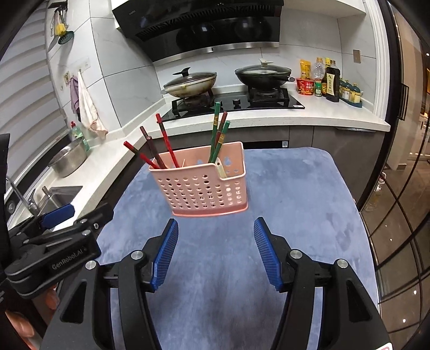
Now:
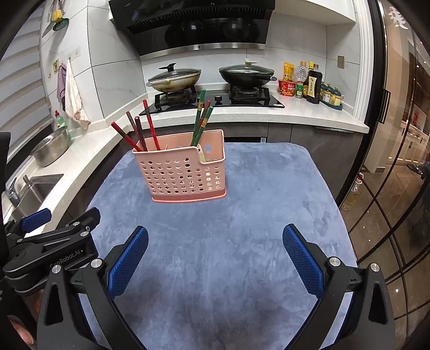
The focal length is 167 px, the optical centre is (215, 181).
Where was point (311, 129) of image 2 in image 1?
[333, 130]
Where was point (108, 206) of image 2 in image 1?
[128, 219]
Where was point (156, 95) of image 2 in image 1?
[173, 101]
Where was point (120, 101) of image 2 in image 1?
[137, 109]
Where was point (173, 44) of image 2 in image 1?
[185, 48]
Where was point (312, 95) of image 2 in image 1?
[332, 93]
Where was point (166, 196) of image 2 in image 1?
[186, 211]
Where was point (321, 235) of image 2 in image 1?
[343, 250]
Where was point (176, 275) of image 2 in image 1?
[196, 292]
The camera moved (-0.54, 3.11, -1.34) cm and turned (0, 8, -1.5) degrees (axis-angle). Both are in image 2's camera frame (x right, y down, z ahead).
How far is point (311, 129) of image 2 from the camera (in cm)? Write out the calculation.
Same point in image 1: (333, 130)
Lens distortion: too large to triangulate
Depth by eye ≈ 69.2 cm
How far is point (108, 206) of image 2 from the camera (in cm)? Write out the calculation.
Same point in image 1: (128, 219)
Lens distortion: too large to triangulate
Depth by eye ≈ 38.8 cm
